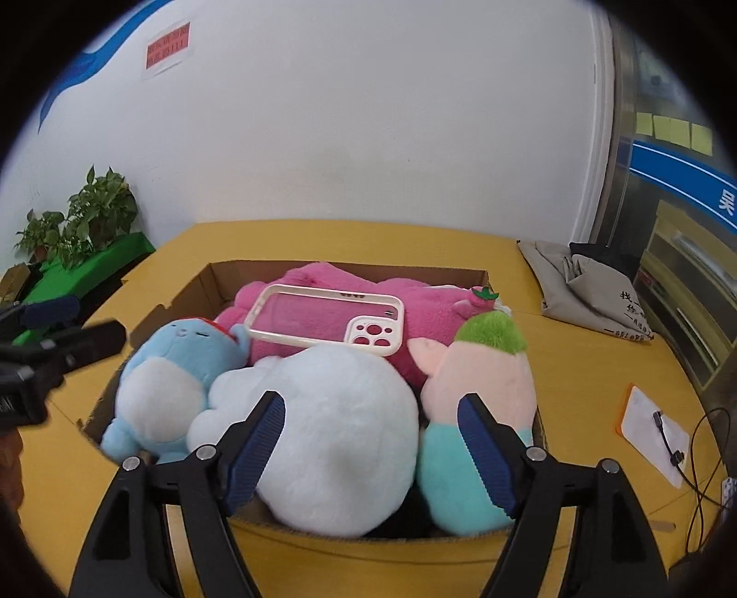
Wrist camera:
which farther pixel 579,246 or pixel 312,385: pixel 579,246
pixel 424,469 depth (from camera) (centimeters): 18.5
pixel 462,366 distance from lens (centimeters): 20.5
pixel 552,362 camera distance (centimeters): 36.7
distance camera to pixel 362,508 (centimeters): 14.4
